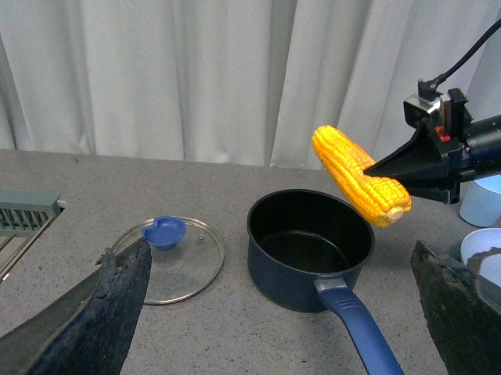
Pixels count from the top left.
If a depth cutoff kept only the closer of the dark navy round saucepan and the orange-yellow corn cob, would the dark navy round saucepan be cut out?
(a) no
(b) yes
b
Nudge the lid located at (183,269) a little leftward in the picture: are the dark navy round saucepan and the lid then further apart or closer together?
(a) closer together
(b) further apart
b
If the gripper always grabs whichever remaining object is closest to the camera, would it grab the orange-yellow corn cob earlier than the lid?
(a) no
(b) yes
b
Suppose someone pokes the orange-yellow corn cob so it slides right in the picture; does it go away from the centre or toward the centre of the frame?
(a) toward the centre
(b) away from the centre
b
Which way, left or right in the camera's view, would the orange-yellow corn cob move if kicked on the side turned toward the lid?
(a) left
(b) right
b
